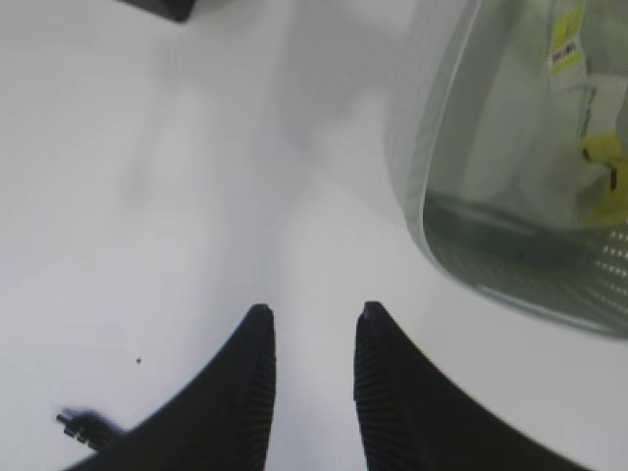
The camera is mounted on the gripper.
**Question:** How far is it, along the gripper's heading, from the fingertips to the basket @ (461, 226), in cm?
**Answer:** 17.3 cm

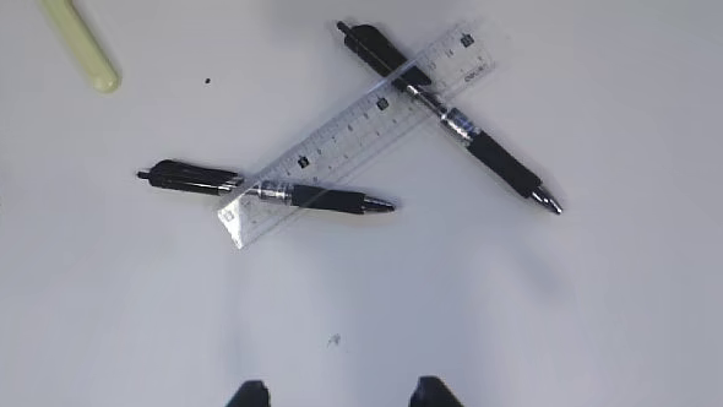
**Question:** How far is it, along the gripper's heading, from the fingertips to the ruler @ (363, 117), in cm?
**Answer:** 20.8 cm

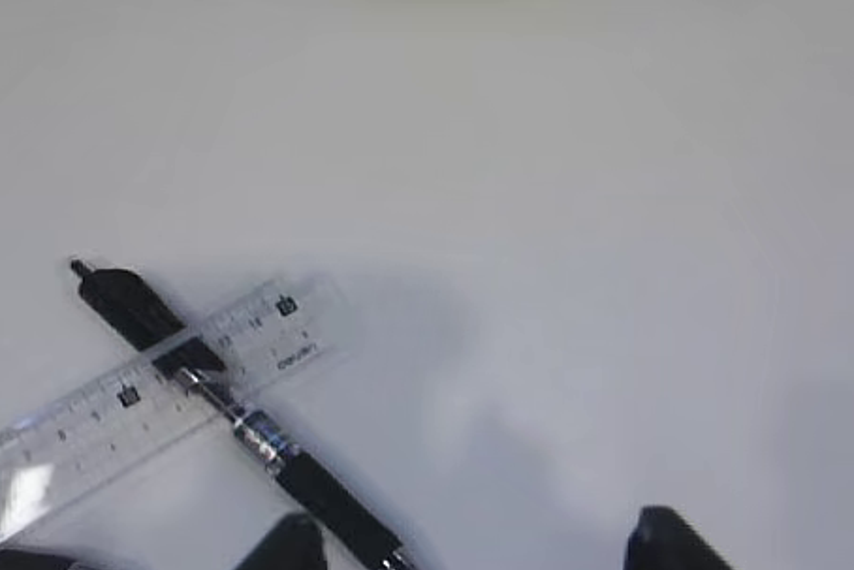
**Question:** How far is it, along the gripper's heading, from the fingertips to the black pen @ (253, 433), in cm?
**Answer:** 12.4 cm

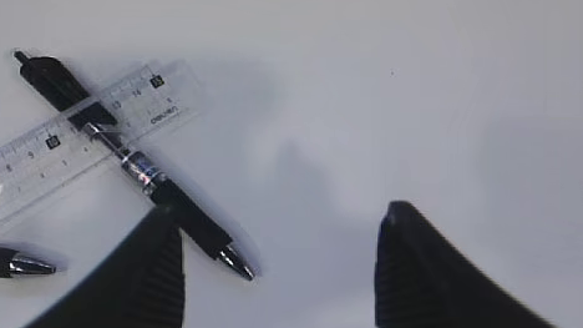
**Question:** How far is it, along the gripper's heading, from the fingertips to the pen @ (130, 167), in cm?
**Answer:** 12.2 cm

